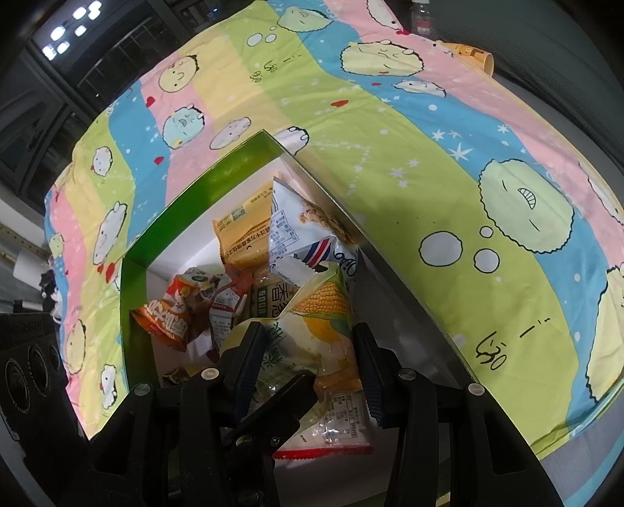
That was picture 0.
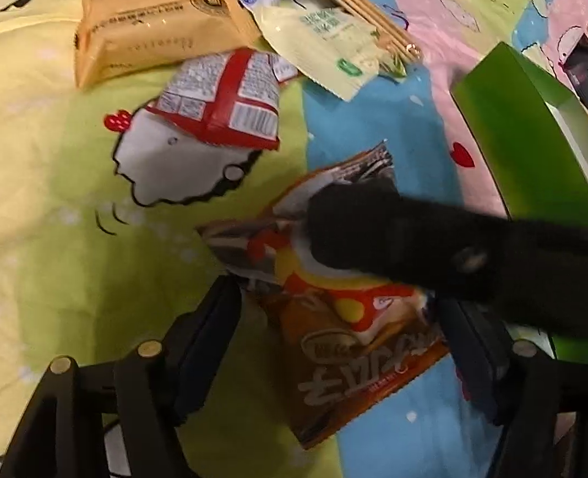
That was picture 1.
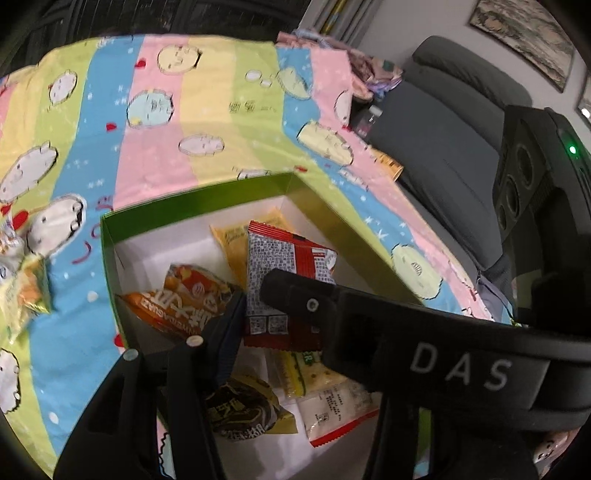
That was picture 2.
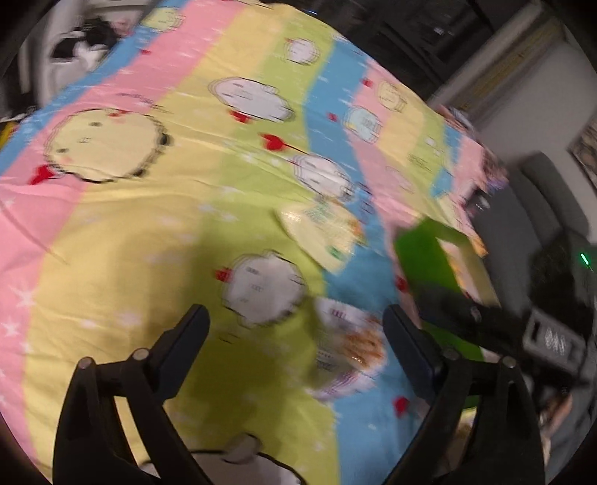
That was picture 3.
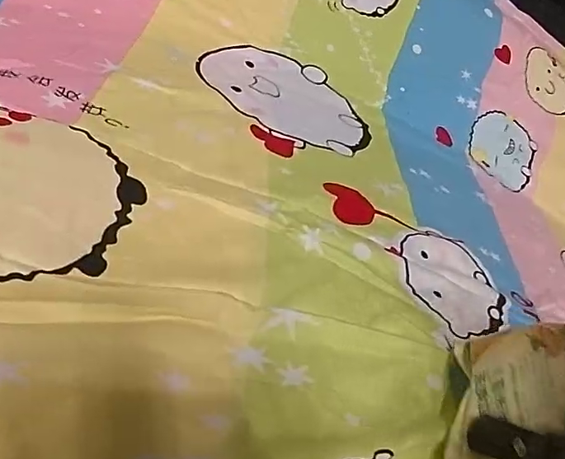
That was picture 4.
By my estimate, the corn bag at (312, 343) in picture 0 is 10.5 centimeters from the camera.
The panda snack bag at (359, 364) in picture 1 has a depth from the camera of 10.2 centimeters.
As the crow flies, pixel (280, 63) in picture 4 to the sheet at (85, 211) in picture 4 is 31.5 centimeters.
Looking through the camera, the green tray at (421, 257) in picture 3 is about 27.7 centimeters away.
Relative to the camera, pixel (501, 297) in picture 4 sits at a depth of 36.8 centimeters.
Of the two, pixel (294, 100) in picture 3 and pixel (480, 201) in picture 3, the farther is pixel (480, 201) in picture 3.
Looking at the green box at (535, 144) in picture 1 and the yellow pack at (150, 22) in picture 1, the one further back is the green box.
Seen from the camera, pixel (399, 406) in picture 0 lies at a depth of 6.7 centimeters.
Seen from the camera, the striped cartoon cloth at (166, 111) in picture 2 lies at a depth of 36.7 centimeters.
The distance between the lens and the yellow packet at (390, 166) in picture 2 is 57.2 centimeters.
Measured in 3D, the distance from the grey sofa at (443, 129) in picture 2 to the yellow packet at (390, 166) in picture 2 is 27.3 centimeters.
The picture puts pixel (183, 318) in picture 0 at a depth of 16.8 centimeters.
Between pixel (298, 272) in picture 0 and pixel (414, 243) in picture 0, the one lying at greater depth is pixel (414, 243) in picture 0.
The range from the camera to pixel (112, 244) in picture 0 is 39.2 centimeters.
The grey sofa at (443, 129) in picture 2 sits 56.1 centimeters from the camera.
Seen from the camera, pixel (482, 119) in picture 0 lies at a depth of 20.8 centimeters.
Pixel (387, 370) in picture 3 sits 19.6 centimeters from the camera.
